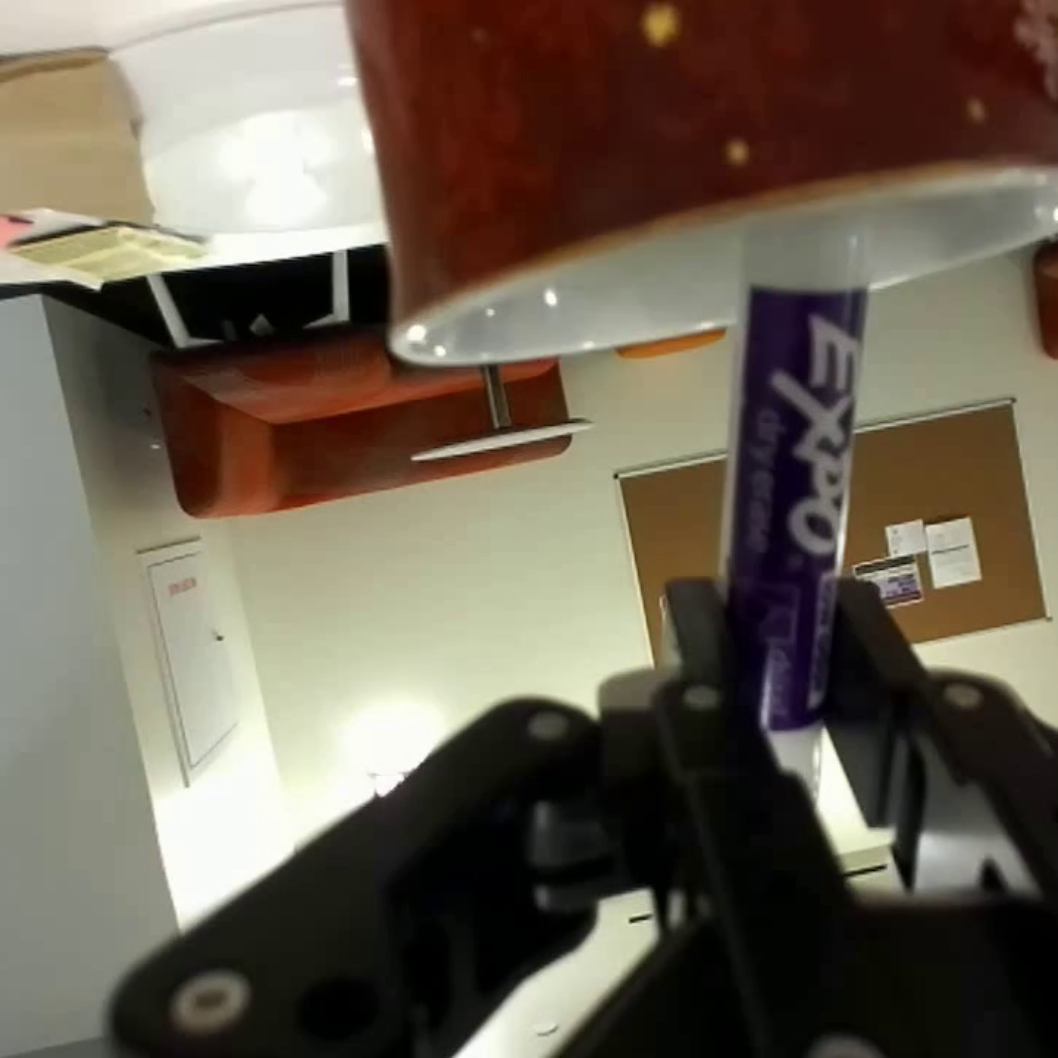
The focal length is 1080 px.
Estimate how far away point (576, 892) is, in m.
0.122
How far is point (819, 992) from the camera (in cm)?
7.4
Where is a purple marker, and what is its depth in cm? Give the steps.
Location: (800, 357)
Endpoints: (723, 526), (843, 538)
Apparent span = √((843 - 723)² + (538 - 526)²) = 121 px
Physical span ≈ 1.6 cm
Distance from the camera = focal length · physical span / apparent span = 1080 · 1.6 / 121 = 14.3 cm
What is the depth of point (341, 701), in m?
4.677
